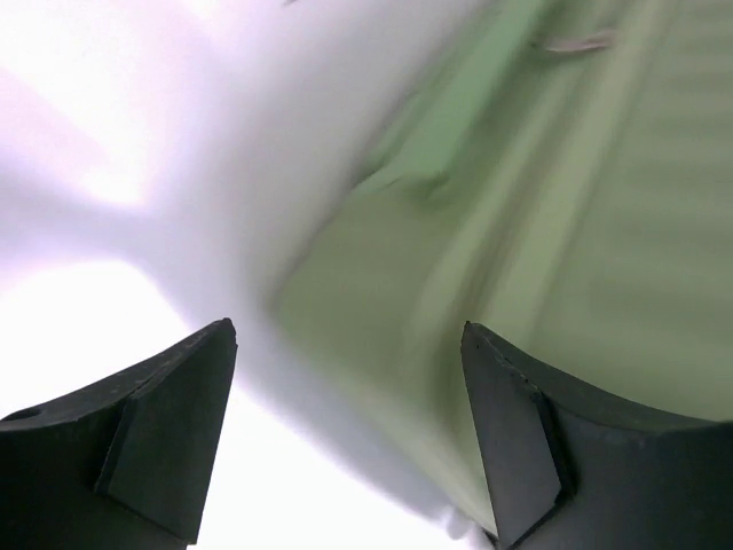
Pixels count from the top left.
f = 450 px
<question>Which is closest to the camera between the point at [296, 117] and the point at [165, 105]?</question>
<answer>the point at [165, 105]</answer>
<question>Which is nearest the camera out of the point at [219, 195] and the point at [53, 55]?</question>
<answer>the point at [53, 55]</answer>
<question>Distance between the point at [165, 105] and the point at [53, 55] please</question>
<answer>0.042 metres</answer>
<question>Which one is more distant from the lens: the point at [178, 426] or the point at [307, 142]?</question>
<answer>the point at [307, 142]</answer>
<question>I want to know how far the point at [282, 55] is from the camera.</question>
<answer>0.235 metres</answer>
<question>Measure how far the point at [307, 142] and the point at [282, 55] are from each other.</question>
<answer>0.046 metres</answer>
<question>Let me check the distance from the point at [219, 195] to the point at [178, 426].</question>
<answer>0.145 metres</answer>
